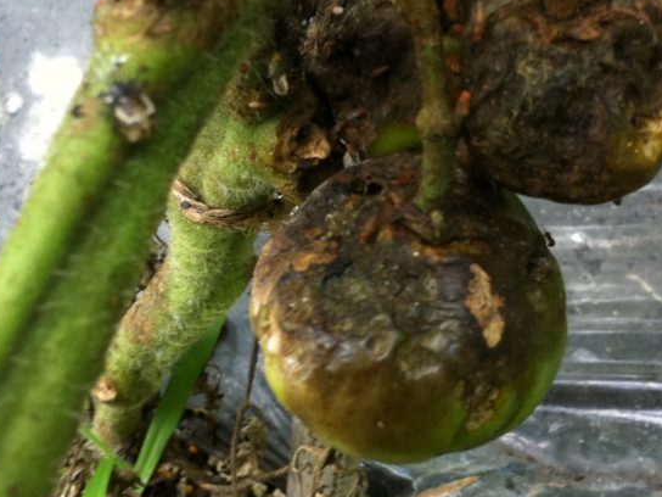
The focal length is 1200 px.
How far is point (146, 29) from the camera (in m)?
0.168
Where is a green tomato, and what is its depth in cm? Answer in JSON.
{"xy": [407, 314], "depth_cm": 19.5}
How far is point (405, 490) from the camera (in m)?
0.386
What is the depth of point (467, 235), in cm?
20.3
